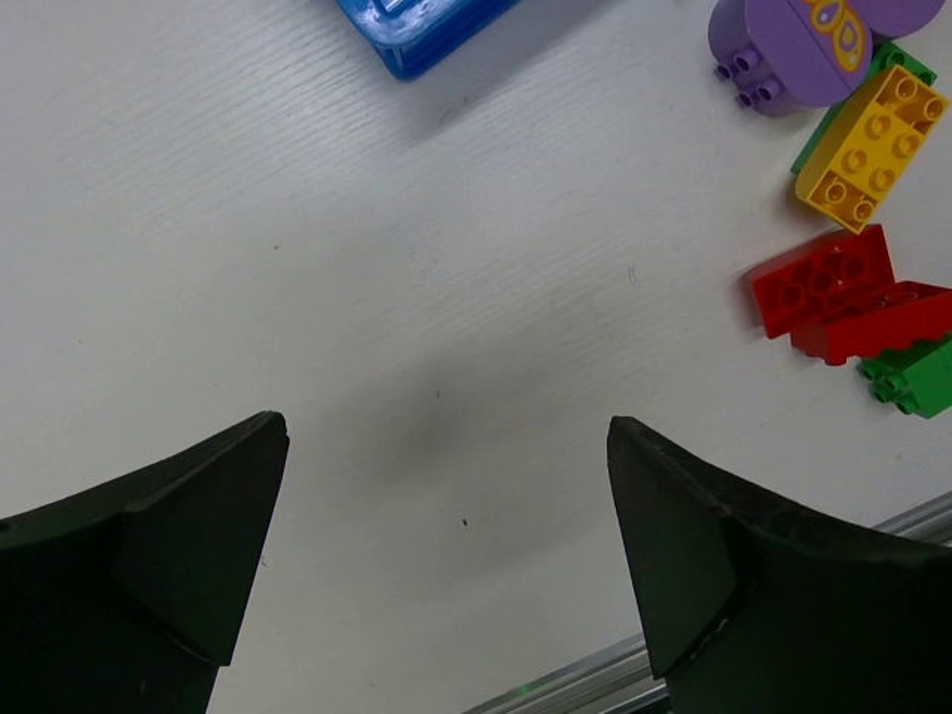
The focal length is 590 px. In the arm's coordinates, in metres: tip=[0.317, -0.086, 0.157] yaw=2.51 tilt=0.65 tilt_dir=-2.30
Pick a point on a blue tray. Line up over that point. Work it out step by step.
Blue tray: pixel (411, 33)
Where the gripper would land: (436, 326)
Error right in the picture ~ -0.008 m
Error up in the picture ~ 0.108 m
Picture right, in the arm's axes = (cos(yaw), sin(yaw)) = (cos(2.51), sin(2.51)) = (-0.807, 0.590)
Picture up, in the arm's axes = (-sin(yaw), cos(yaw)) = (-0.590, -0.807)
Move = error right * picture right + error up * picture up = -0.008 * (-0.807, 0.590) + 0.108 * (-0.590, -0.807) = (-0.057, -0.092) m
Target = tip + move = (0.317, -0.086) + (-0.057, -0.092) = (0.260, -0.178) m
Distance to move = sqrt((-0.057)**2 + (-0.092)**2) = 0.108 m
Lined up already (within 0.02 m)? 0.108 >= 0.02, so no
